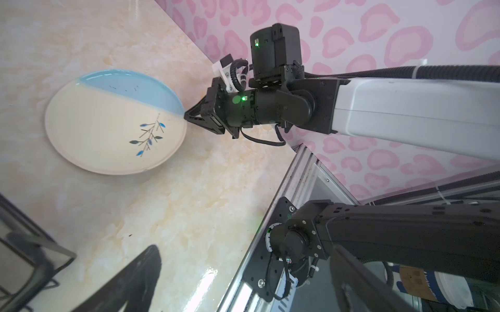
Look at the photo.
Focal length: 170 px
**For alignment with the large colour-blocked plate at x=115, y=122, is a rightward move of the end effector required? Reply YES or NO.**
NO.

**how far forward along the approach axis is the large colour-blocked plate at x=115, y=122 relative to the finger tips
I need it in centimeters. Digits only.**
25.3

